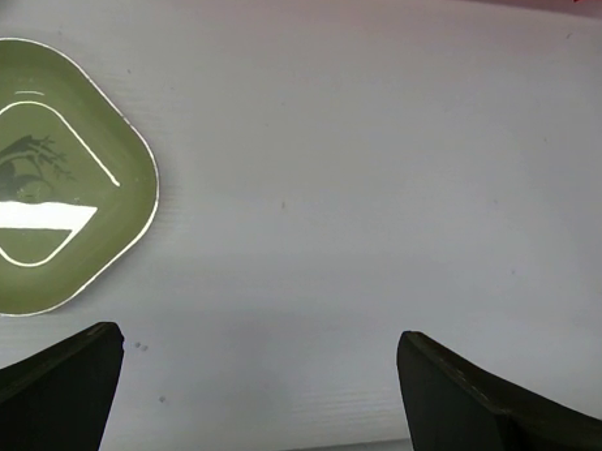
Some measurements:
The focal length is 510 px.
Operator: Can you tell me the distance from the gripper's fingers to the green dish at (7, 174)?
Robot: 9.9 in
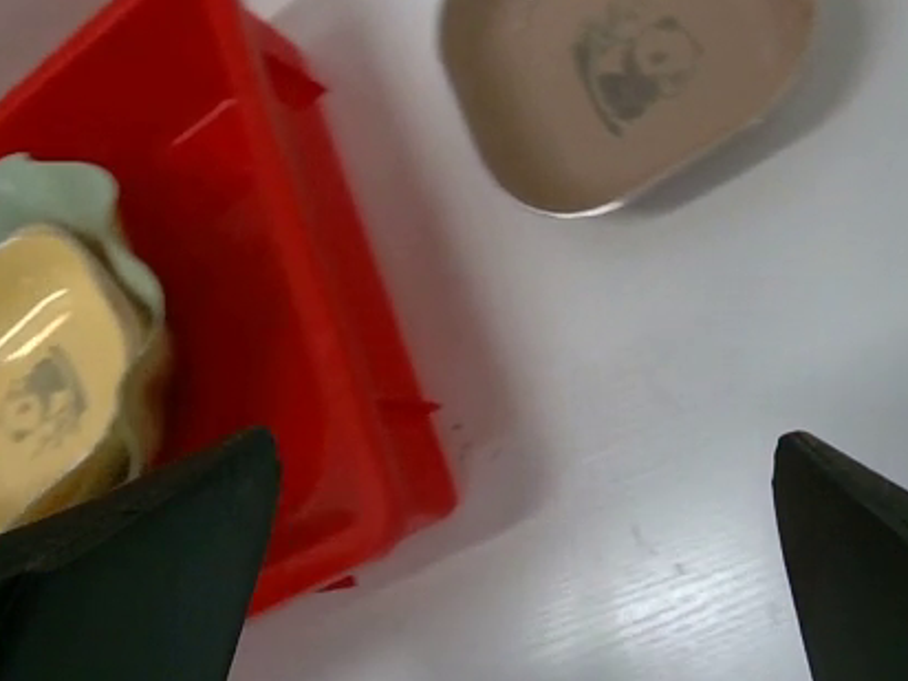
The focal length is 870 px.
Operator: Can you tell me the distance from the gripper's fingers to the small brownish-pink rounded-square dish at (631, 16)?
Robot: 10.7 in
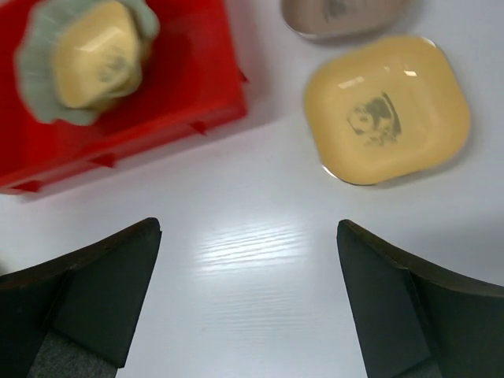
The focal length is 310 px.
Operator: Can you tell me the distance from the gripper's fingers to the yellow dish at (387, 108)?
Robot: 10.1 in
